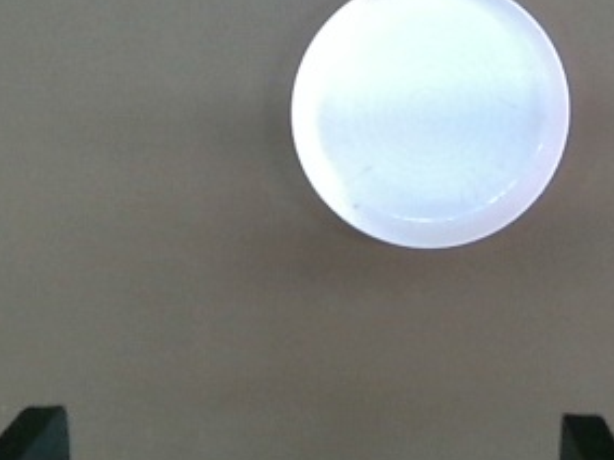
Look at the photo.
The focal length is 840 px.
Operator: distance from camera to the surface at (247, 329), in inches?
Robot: 24.5 in.
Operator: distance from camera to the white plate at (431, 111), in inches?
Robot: 21.9 in.
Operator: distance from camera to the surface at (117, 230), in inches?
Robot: 24.0 in.
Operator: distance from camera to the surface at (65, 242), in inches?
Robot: 24.2 in.
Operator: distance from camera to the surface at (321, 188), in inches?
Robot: 22.3 in.
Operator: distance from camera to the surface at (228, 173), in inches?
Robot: 23.2 in.
